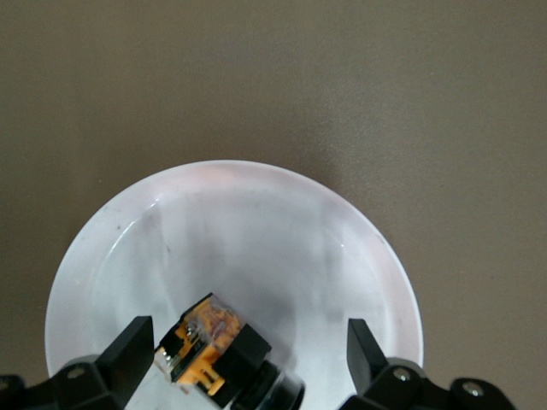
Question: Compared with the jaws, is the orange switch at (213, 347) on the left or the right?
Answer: The orange switch at (213, 347) is positioned to the gripper's left.

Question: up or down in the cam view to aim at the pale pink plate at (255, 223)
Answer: The gripper, to aim squarely at the pale pink plate at (255, 223), must move in the image up.

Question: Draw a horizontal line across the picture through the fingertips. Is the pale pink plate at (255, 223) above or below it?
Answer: The pale pink plate at (255, 223) appears above the fingertips in the picture.

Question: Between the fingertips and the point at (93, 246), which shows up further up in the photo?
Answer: The point at (93, 246) is further up in the photo.

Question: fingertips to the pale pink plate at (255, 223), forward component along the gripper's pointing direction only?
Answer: The approach depth from the fingertips to the pale pink plate at (255, 223) is about 1.2 cm.

